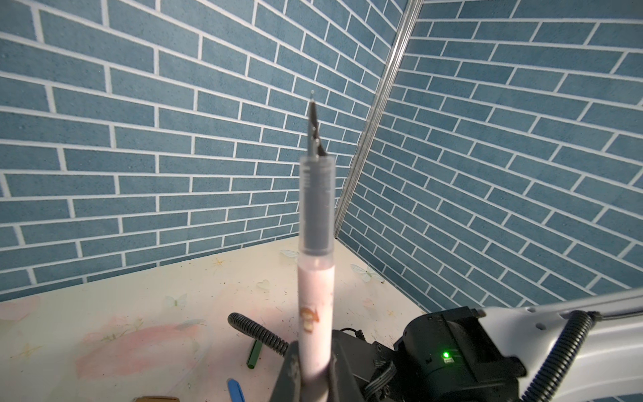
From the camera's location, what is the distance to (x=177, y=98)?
0.409 m

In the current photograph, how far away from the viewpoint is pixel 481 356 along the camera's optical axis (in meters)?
0.169

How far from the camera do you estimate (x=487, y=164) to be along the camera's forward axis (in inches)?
23.36

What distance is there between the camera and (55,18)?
288 mm

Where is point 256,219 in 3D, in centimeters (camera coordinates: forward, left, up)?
(67.3, 16.9, 0.0)

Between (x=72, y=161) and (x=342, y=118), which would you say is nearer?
(x=72, y=161)

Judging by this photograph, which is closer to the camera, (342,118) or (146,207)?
(146,207)

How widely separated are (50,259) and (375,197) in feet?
2.745

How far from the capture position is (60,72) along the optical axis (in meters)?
0.310

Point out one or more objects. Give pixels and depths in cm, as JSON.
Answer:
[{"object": "pale pink pen", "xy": [315, 289], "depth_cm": 7.0}]

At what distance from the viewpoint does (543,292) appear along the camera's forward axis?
544 millimetres

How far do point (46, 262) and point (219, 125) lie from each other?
38.2 centimetres

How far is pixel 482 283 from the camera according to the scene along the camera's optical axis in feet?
2.066

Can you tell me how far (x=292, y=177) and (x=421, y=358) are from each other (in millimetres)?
578

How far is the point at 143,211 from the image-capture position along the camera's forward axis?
0.461 meters

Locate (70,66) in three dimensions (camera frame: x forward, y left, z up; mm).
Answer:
(313, 335, 200)

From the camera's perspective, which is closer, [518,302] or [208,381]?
[208,381]

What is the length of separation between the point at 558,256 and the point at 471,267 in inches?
6.93
